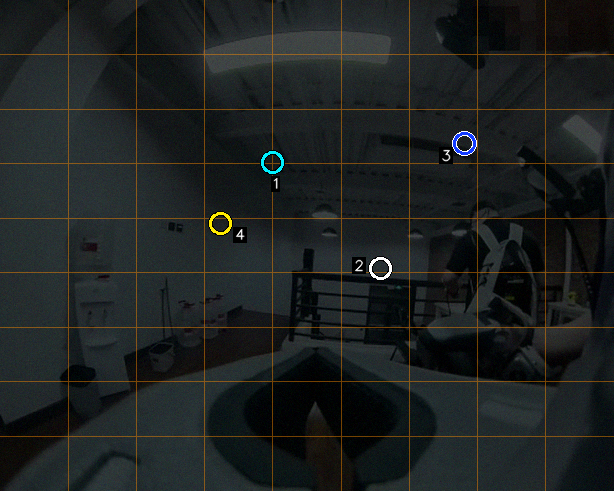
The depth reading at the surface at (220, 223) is 277 centimetres.
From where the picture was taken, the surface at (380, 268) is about 499 centimetres away.
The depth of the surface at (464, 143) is 173 centimetres.
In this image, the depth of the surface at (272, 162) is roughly 367 centimetres.
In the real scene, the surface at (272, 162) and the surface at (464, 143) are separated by 328 centimetres, point to point.
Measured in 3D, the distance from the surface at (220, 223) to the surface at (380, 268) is 417 centimetres.
